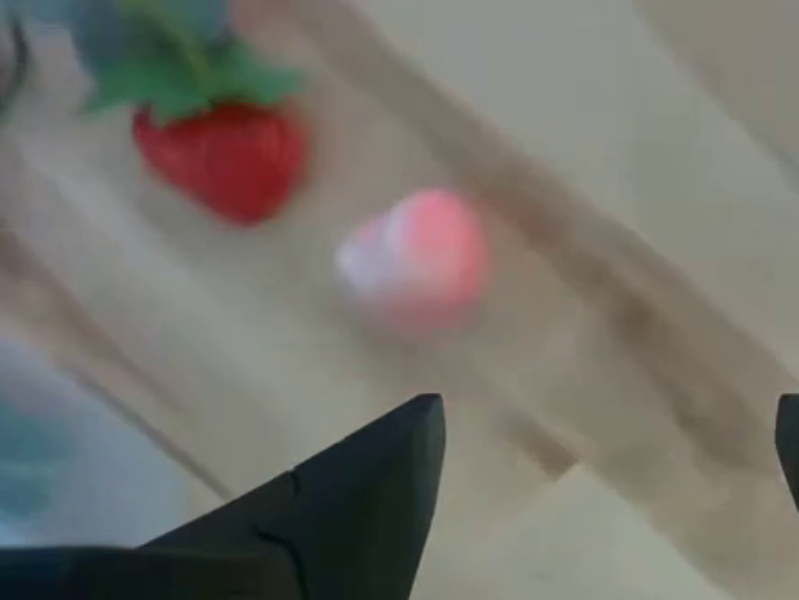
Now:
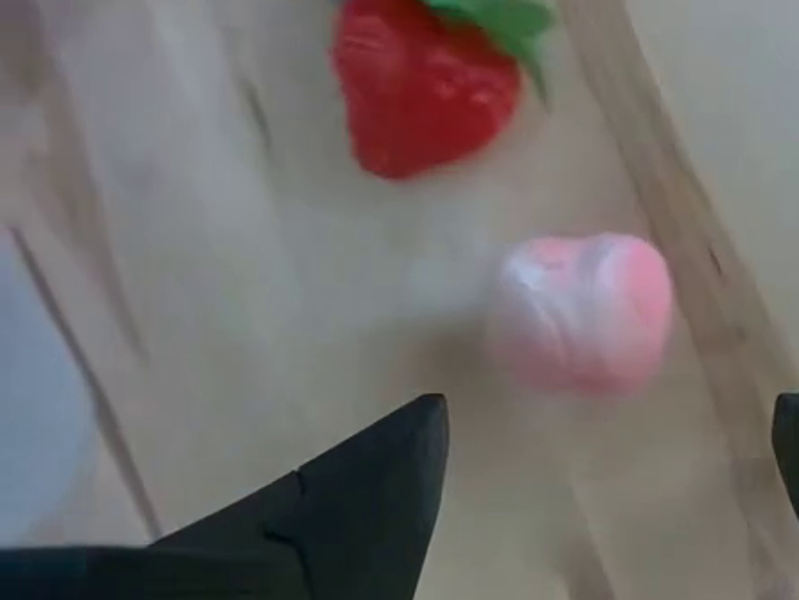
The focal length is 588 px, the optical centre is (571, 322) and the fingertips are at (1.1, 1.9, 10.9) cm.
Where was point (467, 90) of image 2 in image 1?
[251, 146]
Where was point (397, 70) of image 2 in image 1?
[192, 159]
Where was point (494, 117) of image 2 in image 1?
[283, 154]
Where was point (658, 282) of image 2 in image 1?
[440, 220]
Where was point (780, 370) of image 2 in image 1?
[618, 239]
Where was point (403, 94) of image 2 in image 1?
[207, 170]
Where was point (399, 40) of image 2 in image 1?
[176, 141]
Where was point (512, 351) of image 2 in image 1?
[372, 310]
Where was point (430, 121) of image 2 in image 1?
[239, 180]
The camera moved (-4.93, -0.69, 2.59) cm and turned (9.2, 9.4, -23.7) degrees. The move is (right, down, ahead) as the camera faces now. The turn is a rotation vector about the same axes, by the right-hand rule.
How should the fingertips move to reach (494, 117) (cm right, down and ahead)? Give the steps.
Match in image 1: (283, 154)
Lens distortion: small
Without the rotation = (283, 154) rotated by (-9.2, -9.4, 23.7) degrees = (253, 116)
Shift in x = 253 - 494 = -241 px
Pixels from centre = 253 - 571 = -318 px
Depth = (focal length × move right - pixels from centre × move ahead) / shift = (588 × (-4.93) - (-318) × 2.59) / (-241) = (-2898.84 - (-823.62)) / (-241) = -2075.22 / (-241) = 8.6 cm
Right of the camera = (x - centre x) × depth / focal length = (494 - 571) × 8.6 / 588 = -1.1 cm
Down from the camera = (y - centre y) × depth / focal length = (117 - 322) × 8.6 / 588 = -3.0 cm
Offset = (right, down, depth) - fingertips = (-1.1, -3.0, 8.6) - (1.1, 1.9, 10.9) = (-2.2, -4.9, -2.3) cm
If I closed now, would that point be between the fingertips? no
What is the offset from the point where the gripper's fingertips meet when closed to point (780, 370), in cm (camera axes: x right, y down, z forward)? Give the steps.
Match in image 1: (618, 239)
Lens distortion: small
Without the rotation = (618, 239) rotated by (-9.2, -9.4, 23.7) degrees = (534, 338)
Shift in x = 534 - 780 = -246 px
Pixels from centre = 534 - 571 = -37 px
Depth = (focal length × move right - pixels from centre × move ahead) / shift = (588 × (-4.93) - (-37) × 2.59) / (-246) = (-2898.84 - (-95.83)) / (-246) = -2803.01 / (-246) = 11.4 cm
Right of the camera = (x - centre x) × depth / focal length = (780 - 571) × 11.4 / 588 = 4.1 cm
Down from the camera = (y - centre y) × depth / focal length = (370 - 322) × 11.4 / 588 = 0.9 cm
Offset = (right, down, depth) - fingertips = (4.1, 0.9, 11.4) - (1.1, 1.9, 10.9) = (3.0, -1.0, 0.5) cm
If I closed now, would that point be between the fingertips? maybe
